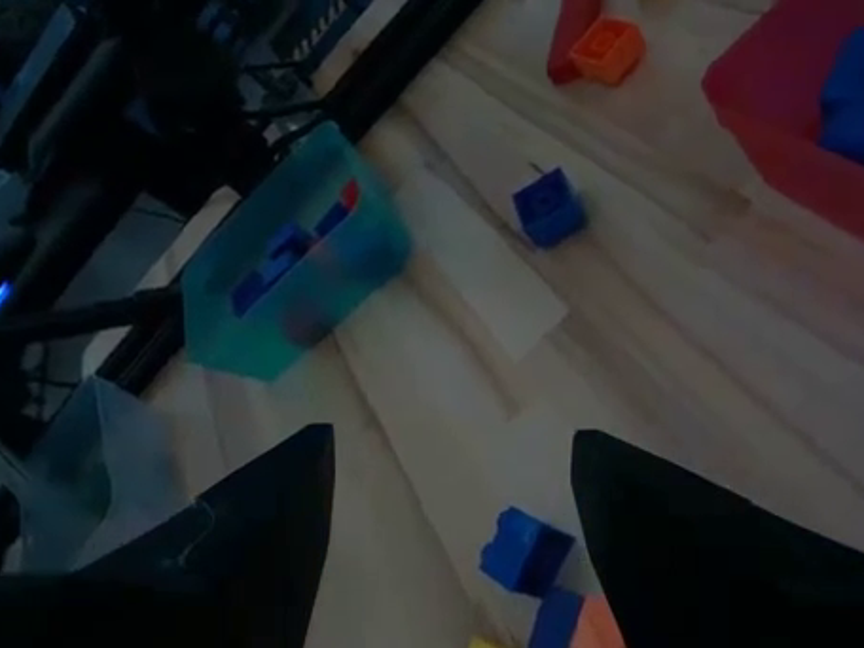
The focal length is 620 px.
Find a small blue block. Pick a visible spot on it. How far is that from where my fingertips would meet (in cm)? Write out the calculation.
Where the fingertips would meet: pixel (460, 448), depth ≈ 10.9 cm
Small blue block: pixel (550, 207), depth ≈ 35.1 cm
Ahead = object depth − fingertip depth = 35.1 − 10.9 = 24.2 cm
Right of the fingertips ≈ 7.5 cm
Down from the fingertips ≈ -9.7 cm
Total distance = √(ahead² + right² + down²) = √(24.2² + 7.5² + (-9.7)²) = 27.1 cm
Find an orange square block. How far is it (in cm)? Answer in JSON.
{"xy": [609, 50], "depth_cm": 37.7}
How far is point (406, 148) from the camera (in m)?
0.510
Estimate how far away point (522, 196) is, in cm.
36.5
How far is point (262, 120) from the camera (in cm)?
55.3
